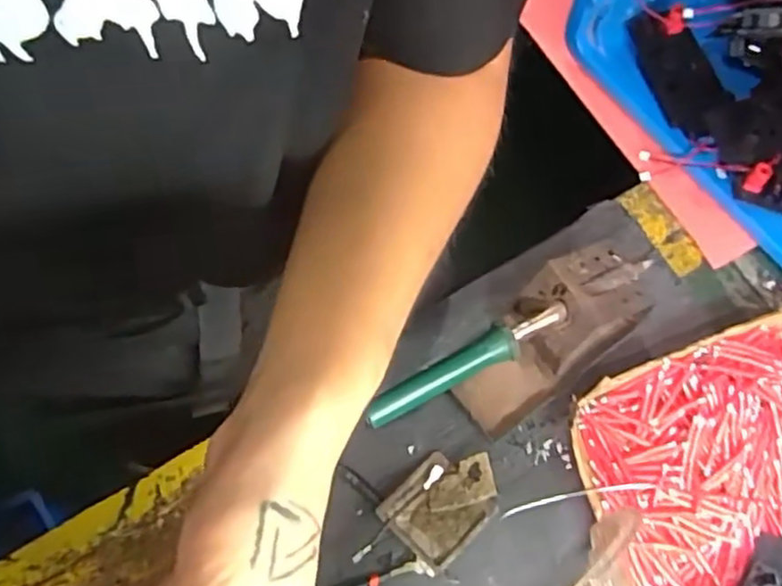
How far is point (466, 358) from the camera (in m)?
0.529
